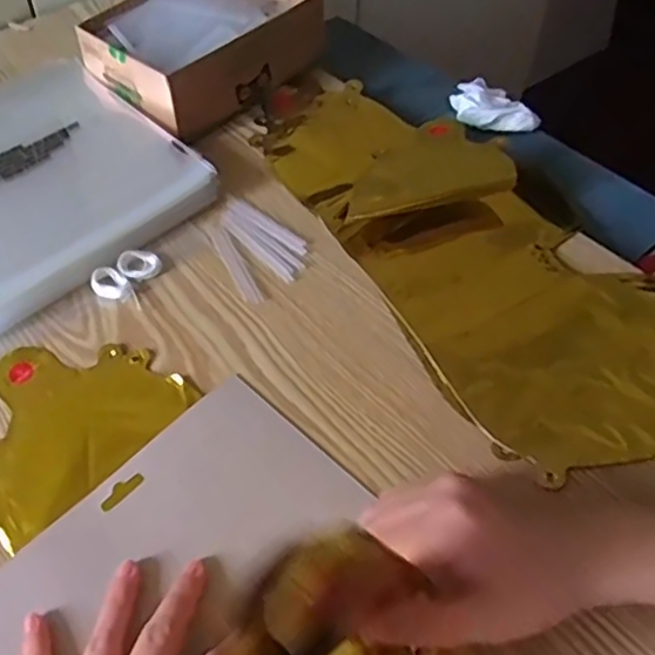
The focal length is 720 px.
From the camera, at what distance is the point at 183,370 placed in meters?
0.459

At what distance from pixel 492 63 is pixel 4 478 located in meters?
1.498

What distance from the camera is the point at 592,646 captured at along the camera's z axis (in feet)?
1.235

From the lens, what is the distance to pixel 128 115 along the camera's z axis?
570 millimetres

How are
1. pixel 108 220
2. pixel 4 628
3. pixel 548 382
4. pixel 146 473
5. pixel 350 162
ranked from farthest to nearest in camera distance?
pixel 350 162 → pixel 108 220 → pixel 548 382 → pixel 146 473 → pixel 4 628

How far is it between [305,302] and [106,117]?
23.9cm

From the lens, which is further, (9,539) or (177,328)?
(177,328)

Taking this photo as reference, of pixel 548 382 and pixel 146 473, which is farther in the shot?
pixel 548 382

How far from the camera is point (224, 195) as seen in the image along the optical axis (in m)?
0.554

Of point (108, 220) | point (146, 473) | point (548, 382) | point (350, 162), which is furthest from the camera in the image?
point (350, 162)

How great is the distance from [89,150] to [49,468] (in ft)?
0.864

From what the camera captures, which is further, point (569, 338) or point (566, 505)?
point (569, 338)

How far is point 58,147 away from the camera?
55.2 centimetres

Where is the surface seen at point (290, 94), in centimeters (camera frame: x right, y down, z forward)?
(-3.3, -21.2, 63.9)

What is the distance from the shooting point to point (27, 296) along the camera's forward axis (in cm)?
48.6

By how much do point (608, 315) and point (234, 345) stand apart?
24.3cm

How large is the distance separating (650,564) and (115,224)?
1.272 ft

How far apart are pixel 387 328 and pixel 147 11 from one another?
1.165 feet

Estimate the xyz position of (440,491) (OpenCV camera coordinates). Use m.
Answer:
(0.049, 0.072, 0.337)

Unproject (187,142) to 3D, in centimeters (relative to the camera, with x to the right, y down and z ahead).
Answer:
(-11.5, -15.2, 57.3)

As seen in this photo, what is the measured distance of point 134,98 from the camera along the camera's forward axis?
0.580 metres

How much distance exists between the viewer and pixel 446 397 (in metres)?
0.457

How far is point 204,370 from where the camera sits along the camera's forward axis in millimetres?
459
